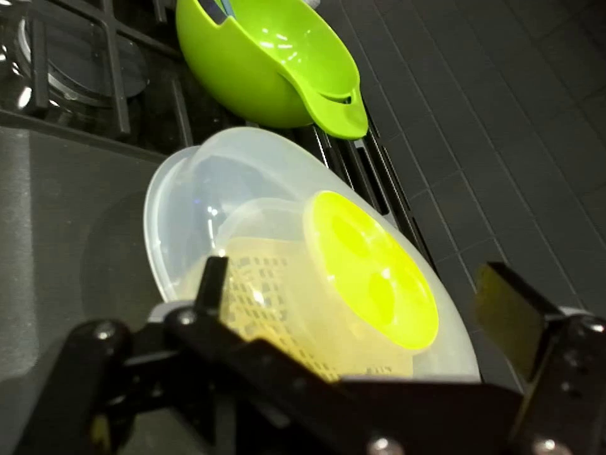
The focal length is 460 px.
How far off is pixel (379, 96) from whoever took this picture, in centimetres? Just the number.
71.3
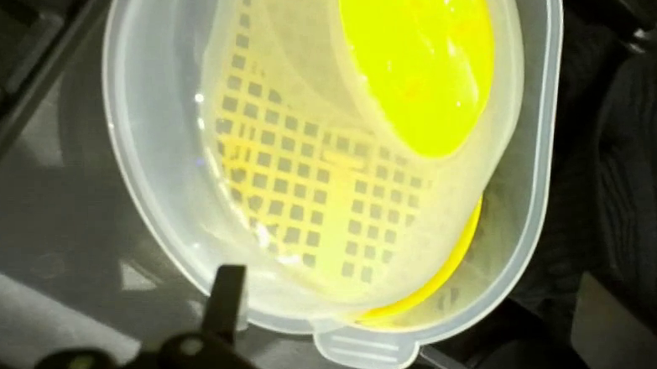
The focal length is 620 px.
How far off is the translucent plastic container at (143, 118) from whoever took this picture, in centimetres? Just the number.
20.0
